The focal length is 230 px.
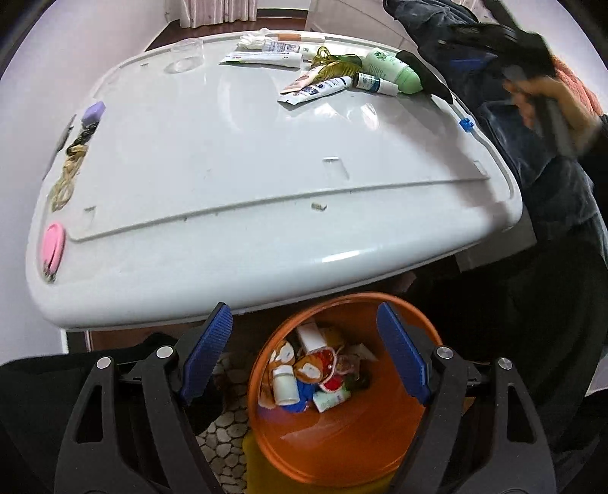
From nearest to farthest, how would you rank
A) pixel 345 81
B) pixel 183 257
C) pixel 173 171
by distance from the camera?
pixel 183 257 → pixel 173 171 → pixel 345 81

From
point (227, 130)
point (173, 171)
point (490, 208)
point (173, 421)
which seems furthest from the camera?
point (490, 208)

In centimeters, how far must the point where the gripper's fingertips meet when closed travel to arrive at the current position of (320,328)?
31.4

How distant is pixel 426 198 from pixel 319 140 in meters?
0.115

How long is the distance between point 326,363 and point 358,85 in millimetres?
442

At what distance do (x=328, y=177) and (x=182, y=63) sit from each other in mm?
299

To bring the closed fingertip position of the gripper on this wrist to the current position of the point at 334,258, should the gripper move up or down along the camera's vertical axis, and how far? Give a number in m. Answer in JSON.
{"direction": "up", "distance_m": 0.027}

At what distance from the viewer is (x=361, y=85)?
0.249 metres

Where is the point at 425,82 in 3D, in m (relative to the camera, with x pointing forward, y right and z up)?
(0.249, 0.178, 0.244)

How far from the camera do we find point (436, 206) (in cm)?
19.8

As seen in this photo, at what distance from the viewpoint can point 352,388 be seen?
39.0cm

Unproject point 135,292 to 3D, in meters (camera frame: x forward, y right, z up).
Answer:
(0.125, -0.114, -0.030)

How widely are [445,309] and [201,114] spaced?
0.410 meters

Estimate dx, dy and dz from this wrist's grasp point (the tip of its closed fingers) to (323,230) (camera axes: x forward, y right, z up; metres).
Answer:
(0.037, 0.014, 0.046)

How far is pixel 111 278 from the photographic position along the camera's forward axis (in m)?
0.124

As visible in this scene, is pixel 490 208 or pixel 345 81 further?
pixel 345 81

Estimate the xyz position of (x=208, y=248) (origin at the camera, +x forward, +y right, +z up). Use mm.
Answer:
(148, -65, -1)

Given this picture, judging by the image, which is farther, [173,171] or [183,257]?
[173,171]

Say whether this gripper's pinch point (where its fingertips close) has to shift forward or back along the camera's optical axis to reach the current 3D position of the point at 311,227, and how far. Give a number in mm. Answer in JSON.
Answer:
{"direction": "forward", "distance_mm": 37}

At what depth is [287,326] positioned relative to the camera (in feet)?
0.698

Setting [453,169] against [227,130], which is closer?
[227,130]

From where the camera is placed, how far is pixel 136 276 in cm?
12.9

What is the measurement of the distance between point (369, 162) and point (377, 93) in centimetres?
15.0

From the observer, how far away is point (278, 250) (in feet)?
0.511

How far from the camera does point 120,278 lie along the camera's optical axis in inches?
4.94

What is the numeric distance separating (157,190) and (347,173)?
0.159 metres

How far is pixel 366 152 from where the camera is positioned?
0.206m
